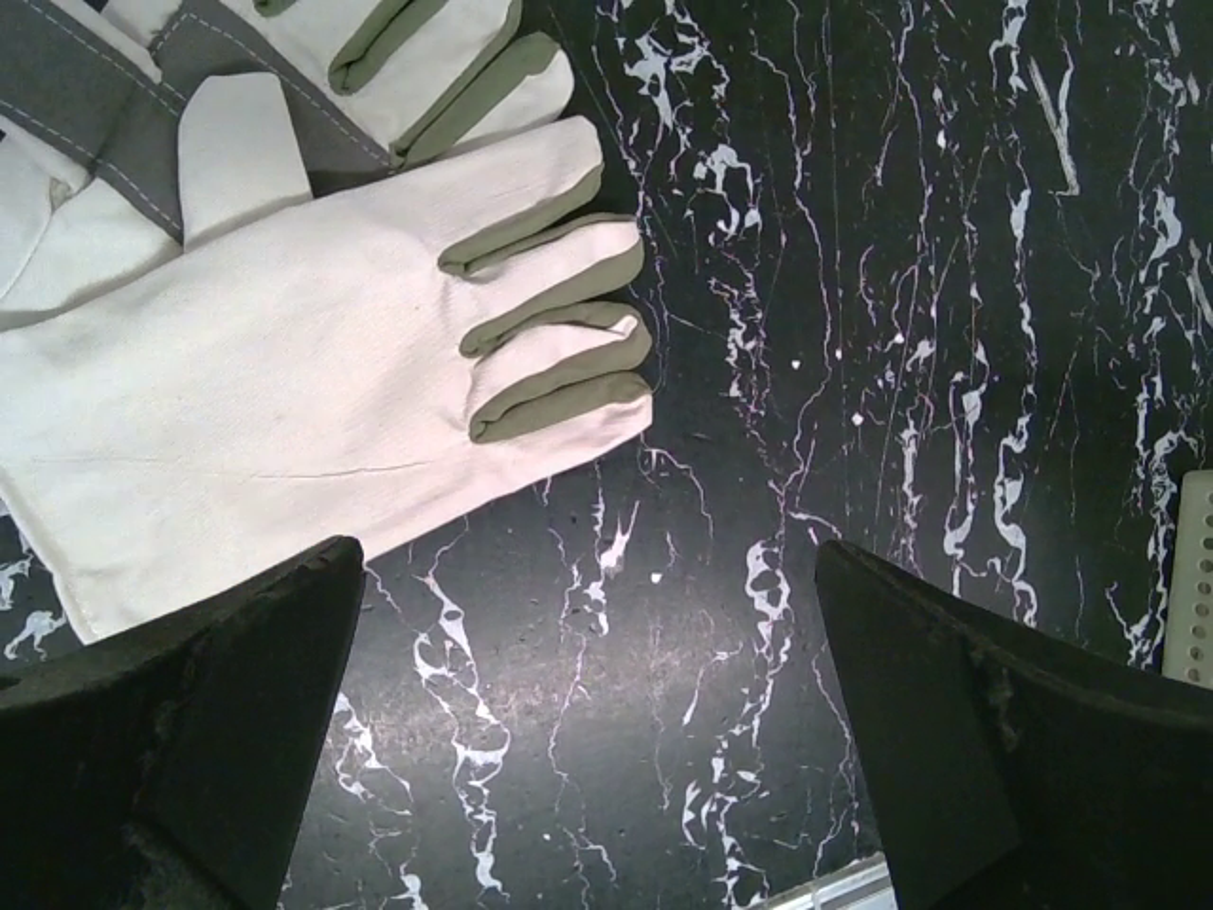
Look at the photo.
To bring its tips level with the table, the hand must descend 6.9 inches.
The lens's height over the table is 12.3 inches.
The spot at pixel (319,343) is 0.6 inches above the table.
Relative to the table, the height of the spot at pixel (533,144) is 0.7 inches.
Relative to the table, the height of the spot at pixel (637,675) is 0.0 inches.
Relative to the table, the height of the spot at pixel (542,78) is 0.6 inches.
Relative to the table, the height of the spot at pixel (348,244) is 0.9 inches.
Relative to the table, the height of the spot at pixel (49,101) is 0.7 inches.
